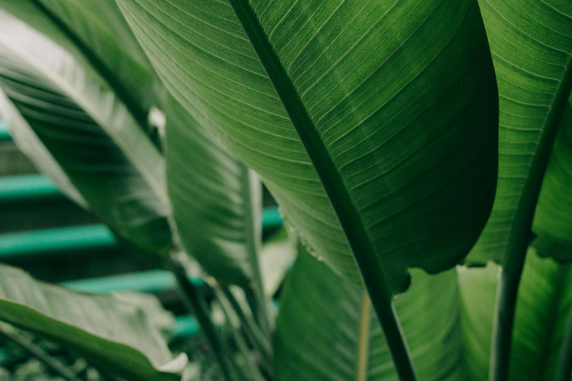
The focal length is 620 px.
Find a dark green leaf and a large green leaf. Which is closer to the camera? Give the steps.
Dark green leaf: at (213, 200), depth ≈ 87.0 cm
Large green leaf: at (71, 120), depth ≈ 96.3 cm
Depths: 87.0 < 96.3
Answer: dark green leaf
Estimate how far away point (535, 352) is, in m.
0.943
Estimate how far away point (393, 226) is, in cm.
62.0
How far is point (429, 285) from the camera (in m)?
0.887
